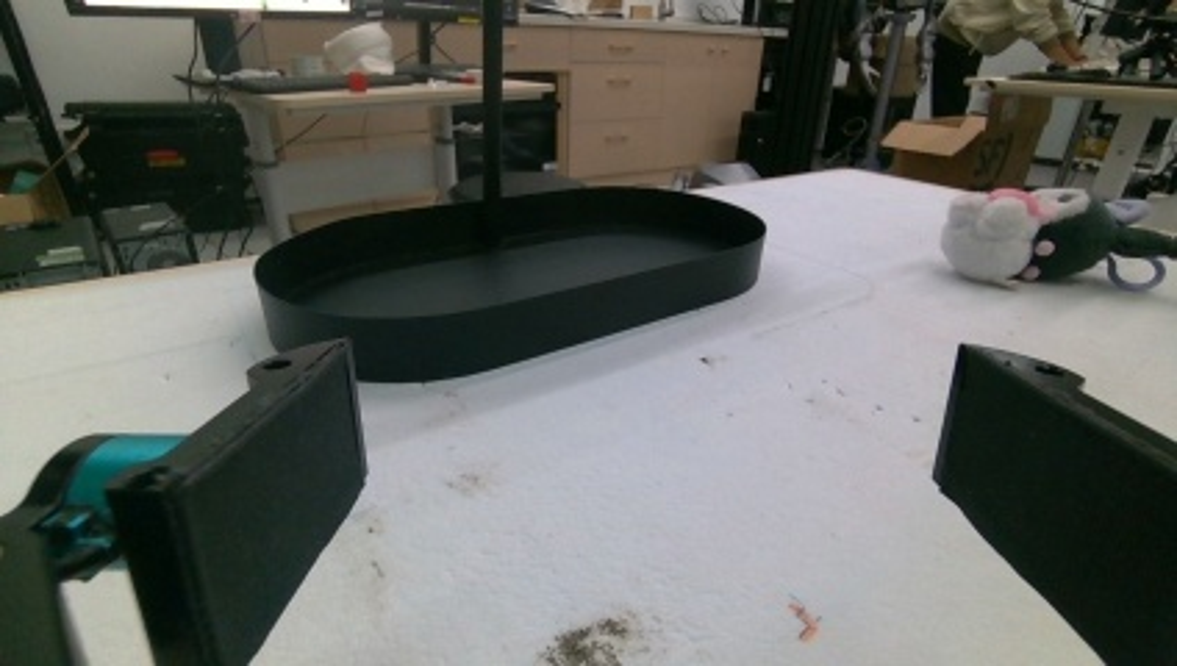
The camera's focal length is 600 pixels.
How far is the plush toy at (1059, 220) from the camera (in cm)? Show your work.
Real size ~ 5.8 cm
Opposite edges: (1056, 280), (1062, 188)
Size in the image = sqrt((1062 - 1056)**2 + (280 - 188)**2) = 92 px
Distance from the camera = focal length * real size / size in the image = 600 * 5.8 / 92 = 37.8 cm
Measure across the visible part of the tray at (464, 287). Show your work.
Real size ~ 25.3 cm
Opposite edges: (266, 314), (759, 252)
Size in the image = sqrt((759 - 266)**2 + (314 - 252)**2) = 497 px
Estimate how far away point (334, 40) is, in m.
1.622
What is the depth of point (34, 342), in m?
0.274
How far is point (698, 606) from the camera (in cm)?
15.8
